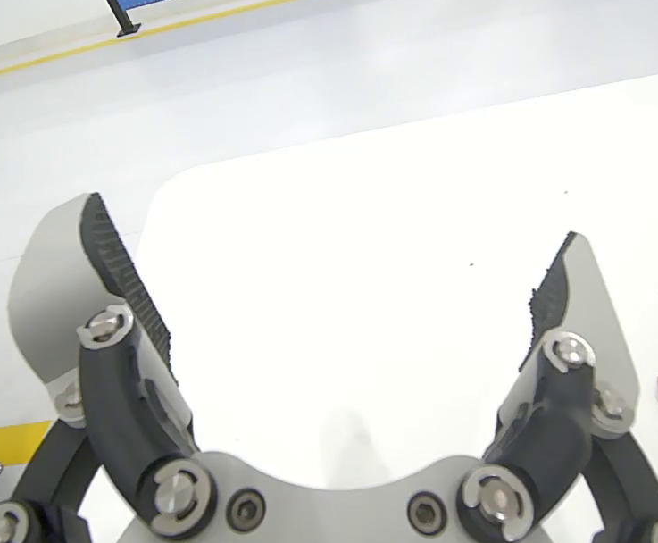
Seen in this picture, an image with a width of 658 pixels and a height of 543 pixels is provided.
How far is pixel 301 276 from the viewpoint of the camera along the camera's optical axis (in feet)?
1.136

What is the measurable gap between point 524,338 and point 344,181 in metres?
0.208

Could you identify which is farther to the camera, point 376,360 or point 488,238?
point 488,238

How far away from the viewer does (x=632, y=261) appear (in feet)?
0.988

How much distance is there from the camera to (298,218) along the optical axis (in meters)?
0.385

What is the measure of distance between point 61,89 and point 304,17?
1.414m

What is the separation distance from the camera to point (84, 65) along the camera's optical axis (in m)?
2.364

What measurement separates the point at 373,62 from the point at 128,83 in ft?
4.270

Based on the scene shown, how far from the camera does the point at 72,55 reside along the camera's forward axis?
247.1 cm

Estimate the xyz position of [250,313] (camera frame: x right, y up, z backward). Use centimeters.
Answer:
(-6.0, -3.2, -33.4)

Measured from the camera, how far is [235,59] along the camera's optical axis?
2058 millimetres

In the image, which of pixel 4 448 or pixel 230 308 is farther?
pixel 4 448

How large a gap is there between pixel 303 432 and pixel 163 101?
2.048m

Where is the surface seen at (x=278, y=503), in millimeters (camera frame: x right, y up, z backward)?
(-7, -33, -65)

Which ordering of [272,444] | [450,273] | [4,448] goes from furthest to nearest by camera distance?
1. [4,448]
2. [450,273]
3. [272,444]

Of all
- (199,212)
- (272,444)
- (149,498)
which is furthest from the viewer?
(199,212)

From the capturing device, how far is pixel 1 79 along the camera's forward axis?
2.466 m

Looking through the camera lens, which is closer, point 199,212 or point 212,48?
point 199,212

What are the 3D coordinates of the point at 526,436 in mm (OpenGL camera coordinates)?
(34, -28, -75)

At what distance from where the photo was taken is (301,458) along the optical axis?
0.269m

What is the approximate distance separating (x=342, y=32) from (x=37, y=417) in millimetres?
1984

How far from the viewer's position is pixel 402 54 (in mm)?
1800

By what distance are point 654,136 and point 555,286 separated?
37.7 centimetres
